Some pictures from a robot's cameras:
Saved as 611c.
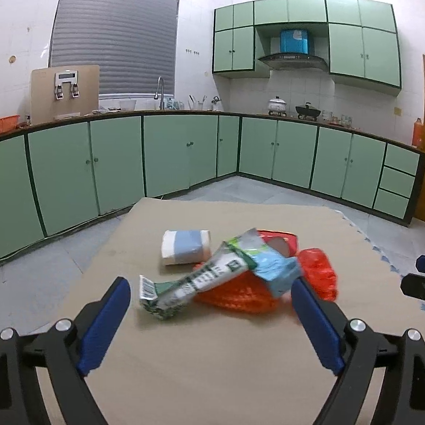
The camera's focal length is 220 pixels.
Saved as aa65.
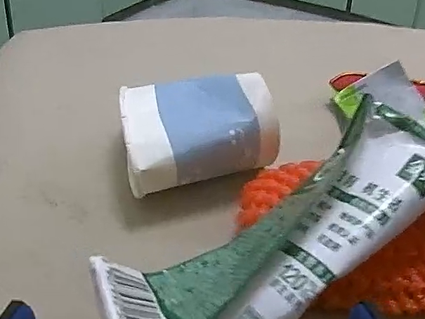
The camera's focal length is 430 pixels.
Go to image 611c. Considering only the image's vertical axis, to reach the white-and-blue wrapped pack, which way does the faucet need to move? Down
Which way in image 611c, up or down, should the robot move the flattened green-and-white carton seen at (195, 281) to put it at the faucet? Up
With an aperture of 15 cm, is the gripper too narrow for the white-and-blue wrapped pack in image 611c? No
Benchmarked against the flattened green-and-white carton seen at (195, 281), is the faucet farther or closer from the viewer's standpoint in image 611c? Farther
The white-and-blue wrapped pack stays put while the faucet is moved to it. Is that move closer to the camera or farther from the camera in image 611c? Closer
